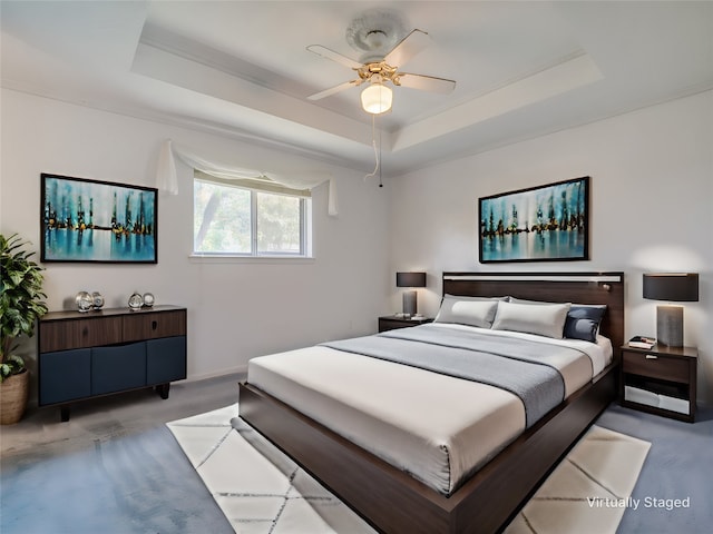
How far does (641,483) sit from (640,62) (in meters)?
2.84

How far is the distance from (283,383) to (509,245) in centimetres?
313

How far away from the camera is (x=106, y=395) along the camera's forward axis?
9.81 ft

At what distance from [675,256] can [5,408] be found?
554 cm

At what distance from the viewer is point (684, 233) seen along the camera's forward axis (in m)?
3.15

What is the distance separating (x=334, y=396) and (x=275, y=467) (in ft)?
2.09

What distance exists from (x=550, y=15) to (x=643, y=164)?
5.83 feet

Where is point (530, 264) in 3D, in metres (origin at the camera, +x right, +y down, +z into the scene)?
(1.98, -0.03, 4.14)

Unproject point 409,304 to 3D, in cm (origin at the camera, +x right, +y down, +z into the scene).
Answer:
(75, 53, 517)

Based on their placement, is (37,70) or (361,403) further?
(37,70)

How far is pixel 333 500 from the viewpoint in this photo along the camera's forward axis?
188 centimetres

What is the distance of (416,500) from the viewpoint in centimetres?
147

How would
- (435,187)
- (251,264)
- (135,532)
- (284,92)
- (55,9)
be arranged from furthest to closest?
(435,187) → (251,264) → (284,92) → (55,9) → (135,532)

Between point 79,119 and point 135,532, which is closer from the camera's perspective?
point 135,532

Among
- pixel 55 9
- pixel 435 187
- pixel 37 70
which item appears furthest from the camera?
pixel 435 187

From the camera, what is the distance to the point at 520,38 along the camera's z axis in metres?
2.76

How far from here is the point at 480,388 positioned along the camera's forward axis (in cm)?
198

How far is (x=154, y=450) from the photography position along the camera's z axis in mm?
2396

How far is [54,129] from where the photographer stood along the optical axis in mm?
3125

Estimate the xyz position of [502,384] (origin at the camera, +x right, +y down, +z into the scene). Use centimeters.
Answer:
(82, 66, 203)

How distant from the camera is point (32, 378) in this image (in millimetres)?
3045

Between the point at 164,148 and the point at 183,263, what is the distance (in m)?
1.16

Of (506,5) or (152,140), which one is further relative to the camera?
(152,140)
